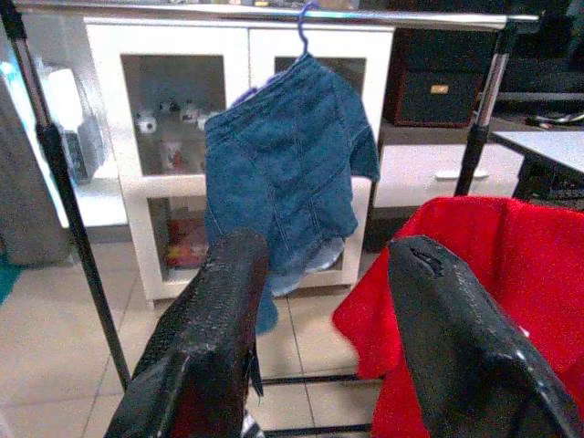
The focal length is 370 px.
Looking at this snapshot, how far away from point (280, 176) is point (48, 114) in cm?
35.1

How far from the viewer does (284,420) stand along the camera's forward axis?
86.3 centimetres

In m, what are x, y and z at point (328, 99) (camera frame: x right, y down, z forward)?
(0.048, -0.179, 0.550)

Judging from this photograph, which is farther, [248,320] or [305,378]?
[305,378]

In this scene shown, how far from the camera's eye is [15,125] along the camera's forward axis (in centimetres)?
102.4

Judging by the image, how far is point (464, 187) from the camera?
0.680 meters

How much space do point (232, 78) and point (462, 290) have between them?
0.885m

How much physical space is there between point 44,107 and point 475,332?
0.635m

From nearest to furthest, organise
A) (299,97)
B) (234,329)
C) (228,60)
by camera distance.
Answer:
(234,329) → (299,97) → (228,60)

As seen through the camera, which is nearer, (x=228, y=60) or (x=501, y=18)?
(x=501, y=18)

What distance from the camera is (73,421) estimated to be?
85.5 centimetres

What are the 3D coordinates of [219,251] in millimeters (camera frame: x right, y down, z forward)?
(-17, 7, 84)

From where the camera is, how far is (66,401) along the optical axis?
890mm

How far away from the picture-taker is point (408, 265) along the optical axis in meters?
0.084

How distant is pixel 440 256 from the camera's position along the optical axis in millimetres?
81

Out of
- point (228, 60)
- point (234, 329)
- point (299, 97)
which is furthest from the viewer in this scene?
point (228, 60)

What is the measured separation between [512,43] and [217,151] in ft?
1.561

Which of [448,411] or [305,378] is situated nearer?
[448,411]

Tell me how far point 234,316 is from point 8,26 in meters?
0.580

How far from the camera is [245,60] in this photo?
0.852 metres

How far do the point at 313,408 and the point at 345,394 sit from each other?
88 millimetres

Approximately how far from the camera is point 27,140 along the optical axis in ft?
3.491

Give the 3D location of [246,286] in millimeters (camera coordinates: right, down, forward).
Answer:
(-10, 13, 74)
